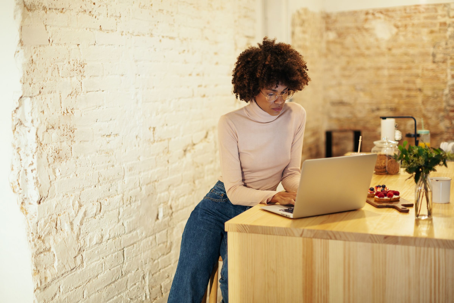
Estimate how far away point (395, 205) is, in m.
1.684
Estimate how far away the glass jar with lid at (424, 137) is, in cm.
344.5
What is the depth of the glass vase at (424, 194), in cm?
150.2
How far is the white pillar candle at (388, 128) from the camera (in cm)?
284.2
